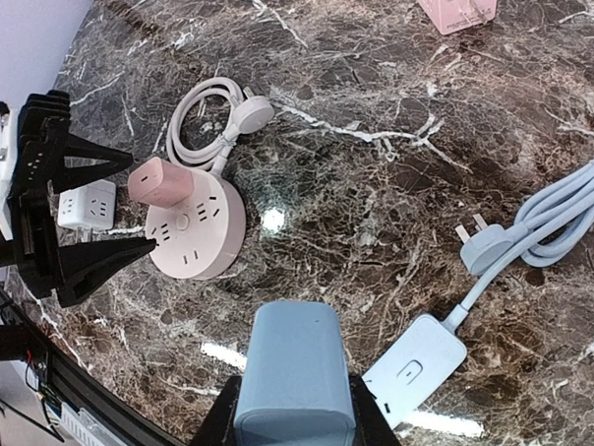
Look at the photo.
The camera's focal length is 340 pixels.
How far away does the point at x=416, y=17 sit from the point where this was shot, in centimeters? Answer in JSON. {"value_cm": 26.7}
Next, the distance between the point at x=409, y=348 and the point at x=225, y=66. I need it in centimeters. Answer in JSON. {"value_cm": 32.9}
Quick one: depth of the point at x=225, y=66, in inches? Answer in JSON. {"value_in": 13.5}
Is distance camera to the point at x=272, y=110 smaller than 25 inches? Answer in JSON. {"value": true}
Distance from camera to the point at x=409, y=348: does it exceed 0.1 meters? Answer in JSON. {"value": true}
